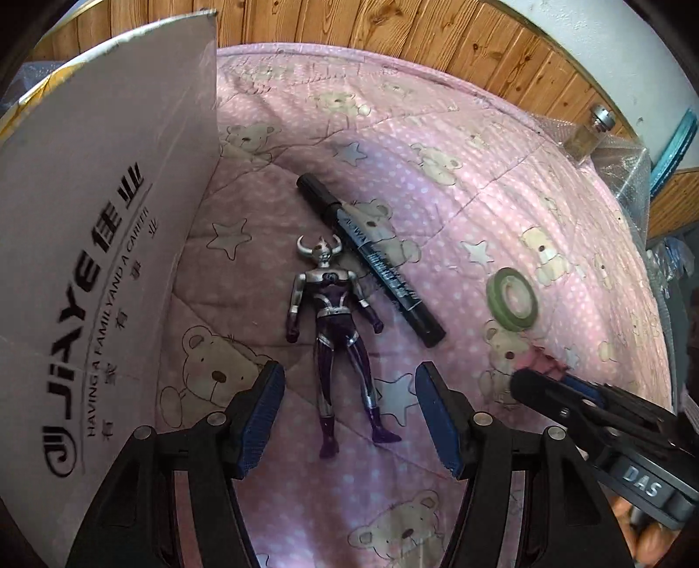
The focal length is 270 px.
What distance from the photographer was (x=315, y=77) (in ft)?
0.86

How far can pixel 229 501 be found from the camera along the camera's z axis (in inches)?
1.80

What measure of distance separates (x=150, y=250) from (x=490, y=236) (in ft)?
0.75

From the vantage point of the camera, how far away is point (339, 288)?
13.6cm

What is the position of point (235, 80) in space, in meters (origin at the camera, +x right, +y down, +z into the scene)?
(-0.142, -0.270, 0.231)

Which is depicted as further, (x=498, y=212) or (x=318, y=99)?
(x=318, y=99)

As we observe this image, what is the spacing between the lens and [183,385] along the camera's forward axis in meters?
0.11

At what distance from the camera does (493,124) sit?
1.074ft

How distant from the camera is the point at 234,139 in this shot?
183mm

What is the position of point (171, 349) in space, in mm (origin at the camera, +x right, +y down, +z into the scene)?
(-91, 28, 115)

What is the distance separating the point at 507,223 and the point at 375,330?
0.17 meters

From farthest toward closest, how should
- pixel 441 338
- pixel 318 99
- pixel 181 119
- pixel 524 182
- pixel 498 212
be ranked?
pixel 524 182 → pixel 318 99 → pixel 498 212 → pixel 441 338 → pixel 181 119

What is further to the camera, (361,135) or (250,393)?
(361,135)

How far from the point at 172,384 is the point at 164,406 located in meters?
0.01

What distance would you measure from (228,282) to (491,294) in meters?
0.17

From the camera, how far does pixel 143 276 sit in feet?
0.29

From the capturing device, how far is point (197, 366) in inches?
4.52

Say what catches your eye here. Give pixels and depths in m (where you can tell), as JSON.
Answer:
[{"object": "pink quilt", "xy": [503, 184], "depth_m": 0.238}, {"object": "marker", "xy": [371, 258], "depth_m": 0.150}, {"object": "cardboard box", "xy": [101, 245]}]
